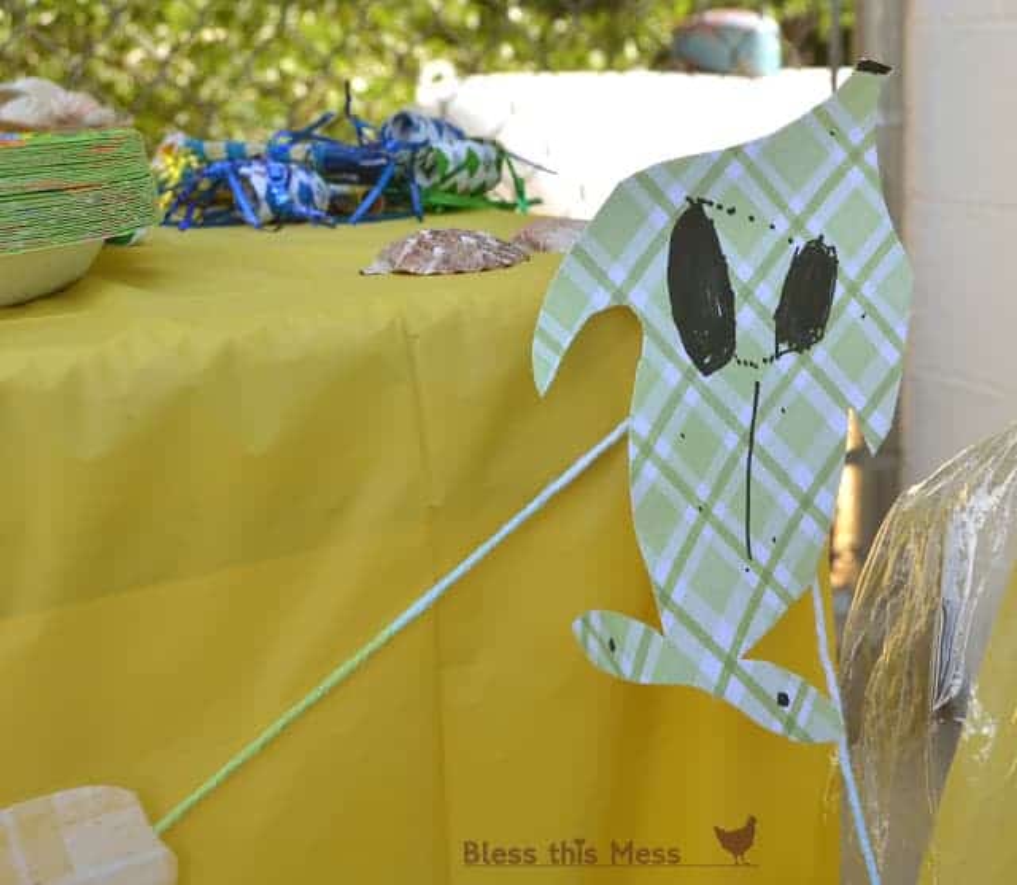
distance from the paper cutout tail at (x=677, y=666) to the green plaid paper cutout at (x=719, y=405) is roughly 104 mm
distance from the point at (x=995, y=218) to the point at (x=245, y=391) is roughly 425 mm
distance from the point at (x=132, y=440) to the point at (x=591, y=264) is roughly 183 mm
As for the point at (x=995, y=218) and the green plaid paper cutout, the farther away is the point at (x=995, y=218).
The paper cutout tail is at a depth of 823 mm.
From the viewpoint of this photo, the point at (x=245, y=391) is 775 mm away.
